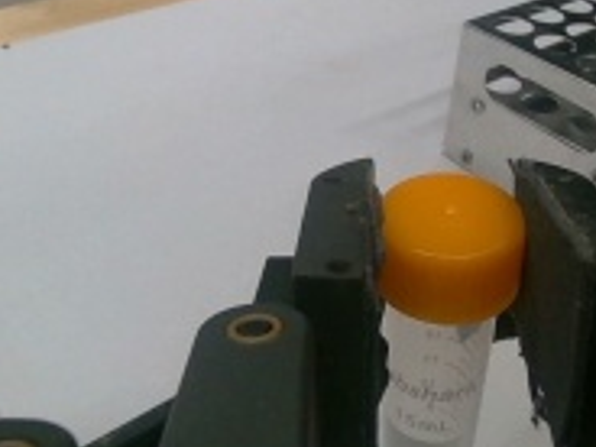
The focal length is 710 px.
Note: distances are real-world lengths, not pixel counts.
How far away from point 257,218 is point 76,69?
17.3 cm

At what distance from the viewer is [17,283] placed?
0.29 m

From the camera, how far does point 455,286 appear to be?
0.09m

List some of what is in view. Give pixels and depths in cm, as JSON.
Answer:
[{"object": "tube", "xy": [432, 390], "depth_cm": 9.4}]

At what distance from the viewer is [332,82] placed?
41.6 cm

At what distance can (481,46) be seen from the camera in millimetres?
313

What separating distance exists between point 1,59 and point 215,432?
419 millimetres

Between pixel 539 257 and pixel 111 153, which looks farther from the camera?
pixel 111 153

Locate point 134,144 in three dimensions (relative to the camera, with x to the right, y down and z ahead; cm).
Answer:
(-8.1, -4.0, 36.5)

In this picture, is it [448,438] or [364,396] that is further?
[448,438]

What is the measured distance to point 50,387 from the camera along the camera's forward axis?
25.1cm

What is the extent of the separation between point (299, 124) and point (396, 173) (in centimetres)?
6.4

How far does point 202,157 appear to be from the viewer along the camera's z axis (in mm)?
356

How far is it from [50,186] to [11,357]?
0.10 meters

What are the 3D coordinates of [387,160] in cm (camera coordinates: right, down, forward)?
(4.6, -3.2, 35.7)

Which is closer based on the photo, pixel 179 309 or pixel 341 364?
pixel 341 364

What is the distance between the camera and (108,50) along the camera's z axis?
44.1 cm

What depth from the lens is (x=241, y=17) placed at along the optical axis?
48.3 cm
